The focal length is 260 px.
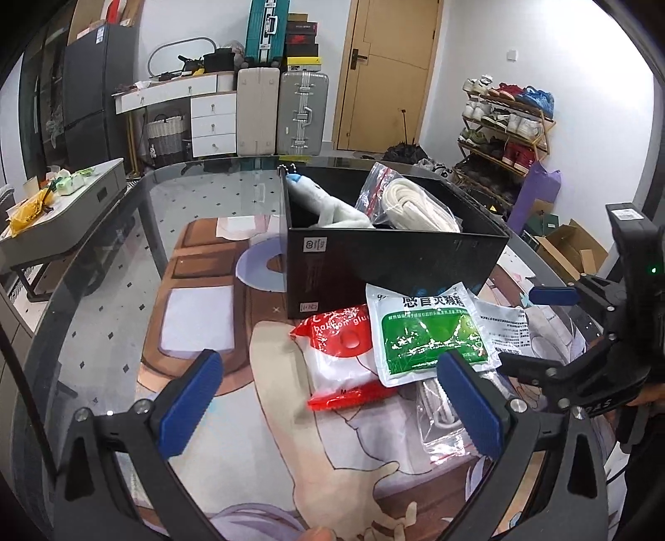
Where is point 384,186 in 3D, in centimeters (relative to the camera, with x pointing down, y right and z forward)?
(-8.6, 5.1, 22.9)

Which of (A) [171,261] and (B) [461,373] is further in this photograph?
(A) [171,261]

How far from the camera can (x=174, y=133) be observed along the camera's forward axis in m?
1.44

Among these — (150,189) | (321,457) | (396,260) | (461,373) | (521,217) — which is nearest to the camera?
(461,373)

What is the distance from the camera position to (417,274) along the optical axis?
0.18 meters

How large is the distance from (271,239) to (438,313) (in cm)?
17.8

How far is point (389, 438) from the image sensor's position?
4.86 inches

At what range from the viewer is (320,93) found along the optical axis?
1.48m

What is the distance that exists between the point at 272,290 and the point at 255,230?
0.308 ft

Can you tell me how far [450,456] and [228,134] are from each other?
2034 millimetres

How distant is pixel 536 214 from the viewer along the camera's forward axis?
1071 mm

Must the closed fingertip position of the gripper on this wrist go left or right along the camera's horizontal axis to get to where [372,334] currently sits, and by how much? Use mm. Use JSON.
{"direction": "right", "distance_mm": 24}

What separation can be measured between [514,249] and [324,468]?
40.3 centimetres

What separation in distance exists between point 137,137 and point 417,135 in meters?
2.76

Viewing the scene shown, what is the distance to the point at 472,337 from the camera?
14.5cm

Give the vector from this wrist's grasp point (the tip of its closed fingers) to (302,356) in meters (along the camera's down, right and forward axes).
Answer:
(0.017, -0.018, 0.030)

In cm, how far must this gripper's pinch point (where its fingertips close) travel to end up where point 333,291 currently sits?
4.6

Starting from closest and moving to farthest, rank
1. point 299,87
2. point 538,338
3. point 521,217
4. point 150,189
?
point 538,338 < point 150,189 < point 521,217 < point 299,87

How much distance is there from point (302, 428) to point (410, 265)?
0.406ft

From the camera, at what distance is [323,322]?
0.15 meters

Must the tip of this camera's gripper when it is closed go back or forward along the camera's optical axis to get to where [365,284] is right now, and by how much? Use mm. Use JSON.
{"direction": "forward", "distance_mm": 39}

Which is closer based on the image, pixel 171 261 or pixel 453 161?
pixel 171 261

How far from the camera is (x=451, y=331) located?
0.481 ft

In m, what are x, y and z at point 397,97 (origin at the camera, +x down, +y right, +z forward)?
(-1.772, 0.655, 2.010)

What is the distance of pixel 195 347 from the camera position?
151 millimetres

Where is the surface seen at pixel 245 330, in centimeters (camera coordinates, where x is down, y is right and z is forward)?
(3.7, -6.0, 17.0)
